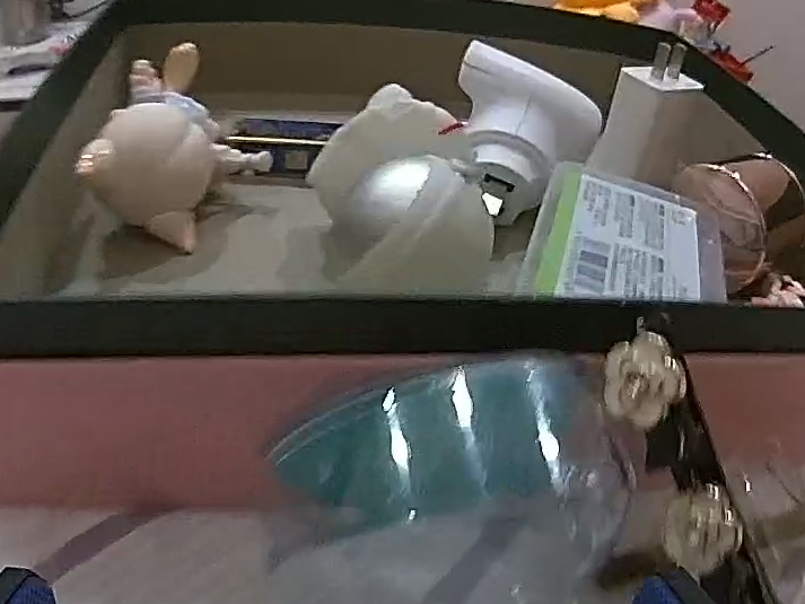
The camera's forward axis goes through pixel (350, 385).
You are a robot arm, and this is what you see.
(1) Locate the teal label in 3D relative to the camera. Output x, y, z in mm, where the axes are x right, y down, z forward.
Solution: [19, 13, 121]
